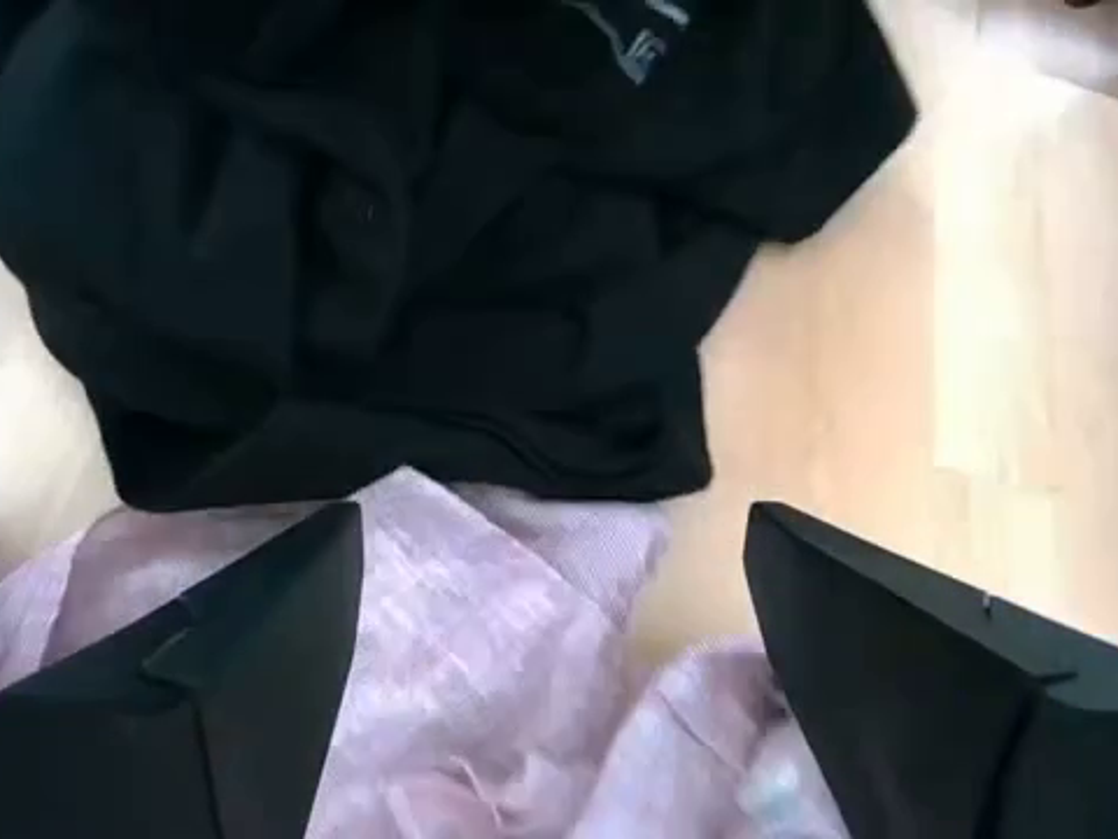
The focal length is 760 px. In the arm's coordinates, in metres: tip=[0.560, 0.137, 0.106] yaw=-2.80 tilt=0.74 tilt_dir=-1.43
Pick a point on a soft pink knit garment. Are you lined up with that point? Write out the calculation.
Soft pink knit garment: pixel (466, 698)
Spot straight below the gripper: (479, 606)
Gap right in the image ~ -0.003 m
Gap up in the image ~ -0.020 m
Image right, in the arm's axes = (cos(yaw), sin(yaw)) = (cos(-2.80), sin(-2.80)) = (-0.942, -0.335)
Image up, in the arm's axes = (-sin(yaw), cos(yaw)) = (0.335, -0.942)
Move = gap right * image right + gap up * image up = -0.003 * (-0.942, -0.335) + (-0.020) * (0.335, -0.942) = (-0.004, 0.020) m
Target = tip + move = (0.560, 0.137) + (-0.004, 0.020) = (0.556, 0.157) m
Length of the move = sqrt((-0.004)**2 + 0.020**2) = 0.02040 m
Lined up (within 0.02 m)? 0.02040 >= 0.02, so no
